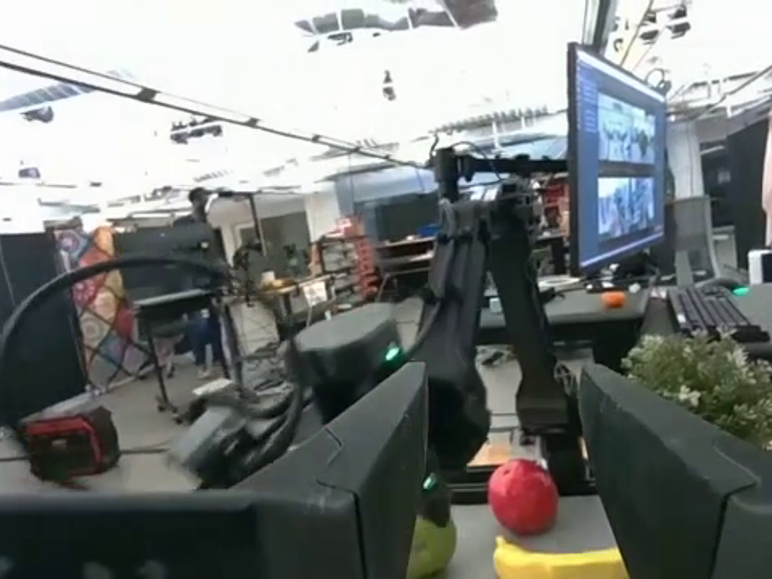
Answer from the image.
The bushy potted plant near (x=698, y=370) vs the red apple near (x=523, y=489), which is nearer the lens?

bushy potted plant

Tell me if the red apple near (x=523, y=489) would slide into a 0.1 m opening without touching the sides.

Yes.

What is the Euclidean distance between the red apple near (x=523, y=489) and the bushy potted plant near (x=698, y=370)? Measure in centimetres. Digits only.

23.3

